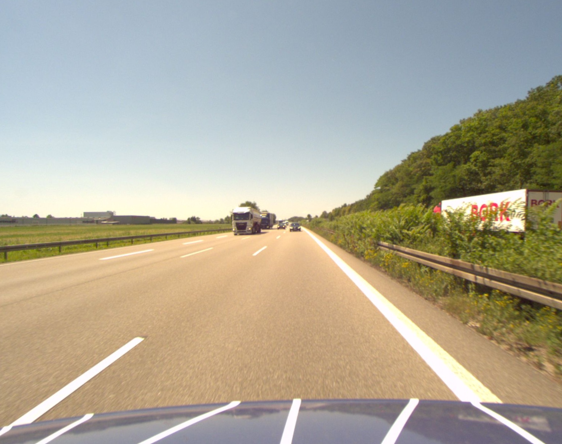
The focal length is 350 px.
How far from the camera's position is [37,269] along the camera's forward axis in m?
14.8

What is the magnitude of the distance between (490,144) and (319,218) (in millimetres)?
38672

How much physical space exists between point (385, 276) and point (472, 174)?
66524 mm

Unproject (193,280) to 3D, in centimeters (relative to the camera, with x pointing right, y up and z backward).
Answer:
(-254, -176, -1036)

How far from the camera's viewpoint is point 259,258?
15742 millimetres

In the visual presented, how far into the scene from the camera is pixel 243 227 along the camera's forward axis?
47.1 m

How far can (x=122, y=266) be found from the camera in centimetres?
1485

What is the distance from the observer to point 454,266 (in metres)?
7.39

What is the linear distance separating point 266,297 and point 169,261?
982 centimetres

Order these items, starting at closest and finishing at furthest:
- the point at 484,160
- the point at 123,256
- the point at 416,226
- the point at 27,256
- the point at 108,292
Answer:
1. the point at 108,292
2. the point at 416,226
3. the point at 123,256
4. the point at 27,256
5. the point at 484,160

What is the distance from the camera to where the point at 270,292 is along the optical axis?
8169mm

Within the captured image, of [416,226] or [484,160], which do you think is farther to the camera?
[484,160]

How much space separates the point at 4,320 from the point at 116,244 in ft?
84.7

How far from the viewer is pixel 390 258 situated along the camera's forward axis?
36.0 feet

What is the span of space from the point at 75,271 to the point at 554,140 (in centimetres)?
5995

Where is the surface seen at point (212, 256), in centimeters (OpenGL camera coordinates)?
(-337, -177, -1755)

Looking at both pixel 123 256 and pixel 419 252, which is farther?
pixel 123 256

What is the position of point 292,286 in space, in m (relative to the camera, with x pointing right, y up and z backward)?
(0.31, -1.67, -8.87)

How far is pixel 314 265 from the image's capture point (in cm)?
1289

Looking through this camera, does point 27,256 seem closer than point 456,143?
Yes

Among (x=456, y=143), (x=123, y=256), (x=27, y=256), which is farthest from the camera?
(x=456, y=143)

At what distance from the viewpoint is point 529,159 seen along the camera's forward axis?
155ft

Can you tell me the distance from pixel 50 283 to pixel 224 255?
27.7ft
